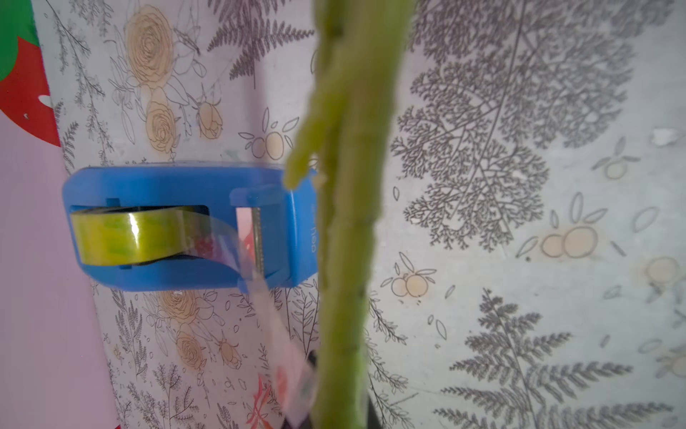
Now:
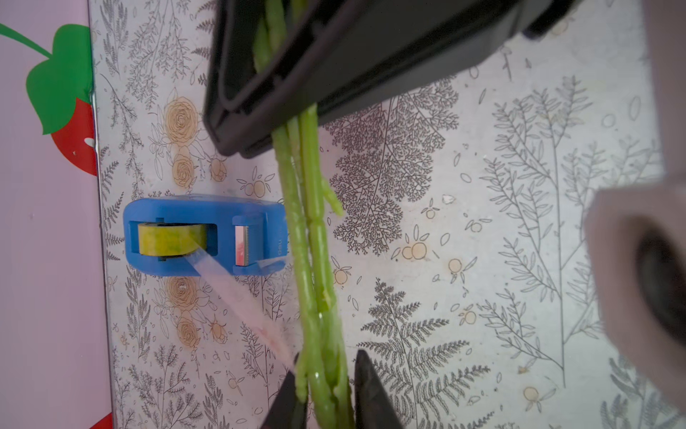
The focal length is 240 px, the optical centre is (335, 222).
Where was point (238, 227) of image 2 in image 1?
[242, 210]
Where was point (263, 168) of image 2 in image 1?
[280, 109]
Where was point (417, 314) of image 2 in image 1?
[563, 353]
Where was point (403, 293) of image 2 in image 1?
[537, 316]
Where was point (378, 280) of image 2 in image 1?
[488, 293]
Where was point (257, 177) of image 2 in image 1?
[270, 126]
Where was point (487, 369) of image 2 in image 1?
out of view
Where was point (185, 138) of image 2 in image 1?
[159, 74]
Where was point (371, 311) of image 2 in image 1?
[470, 342]
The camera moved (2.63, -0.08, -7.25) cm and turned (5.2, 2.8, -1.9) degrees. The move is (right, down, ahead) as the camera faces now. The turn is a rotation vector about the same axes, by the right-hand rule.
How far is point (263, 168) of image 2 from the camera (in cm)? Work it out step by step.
In image 1: (280, 109)
Lens distortion: small, but non-square pixels can throw off triangulation
Depth by eye ≈ 19.0 cm
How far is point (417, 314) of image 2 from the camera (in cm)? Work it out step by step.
In image 1: (563, 353)
Lens distortion: small, but non-square pixels can throw off triangulation
Depth by eye ≈ 16.5 cm
